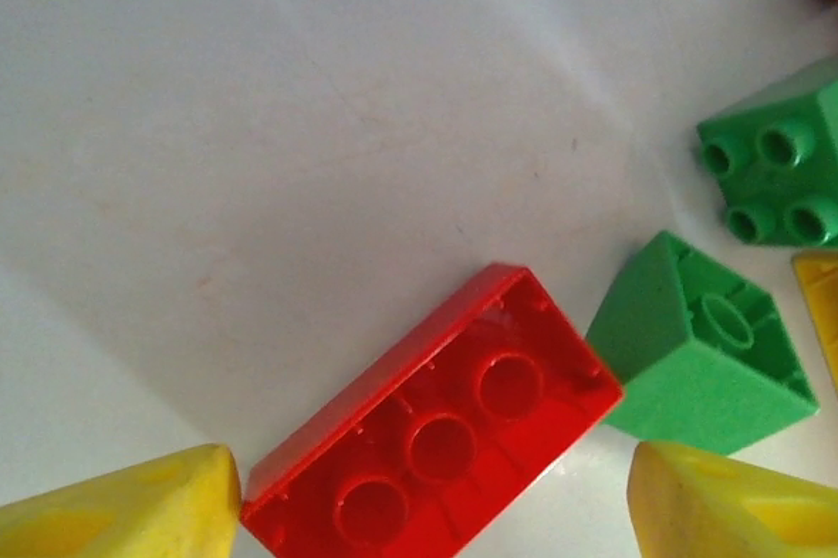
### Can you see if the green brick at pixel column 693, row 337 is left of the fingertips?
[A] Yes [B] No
B

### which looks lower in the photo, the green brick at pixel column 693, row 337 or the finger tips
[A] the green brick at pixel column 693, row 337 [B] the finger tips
B

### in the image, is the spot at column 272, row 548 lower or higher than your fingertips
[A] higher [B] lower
B

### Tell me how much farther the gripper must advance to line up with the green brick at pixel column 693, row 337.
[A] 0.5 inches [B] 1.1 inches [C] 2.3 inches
A

